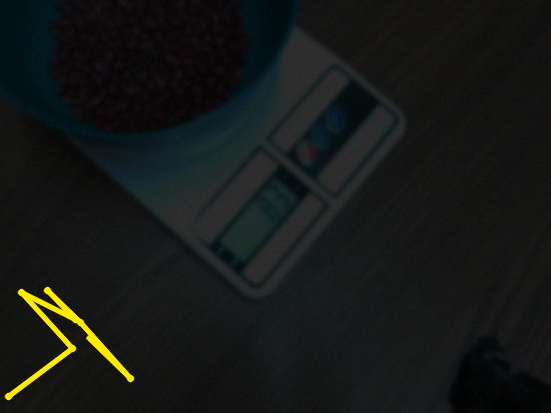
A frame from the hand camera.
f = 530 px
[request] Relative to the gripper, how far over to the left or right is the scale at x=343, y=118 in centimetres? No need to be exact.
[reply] 8 cm right to line up with the scale at x=343, y=118.
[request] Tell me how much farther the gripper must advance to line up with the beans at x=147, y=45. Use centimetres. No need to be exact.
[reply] Roughly 24 cm ahead of the tips.
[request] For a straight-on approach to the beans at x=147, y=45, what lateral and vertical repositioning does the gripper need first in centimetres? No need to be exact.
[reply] Slide 4 cm left and 1 cm up.
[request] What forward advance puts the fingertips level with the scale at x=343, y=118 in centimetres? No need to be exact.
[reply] 24 cm forward.
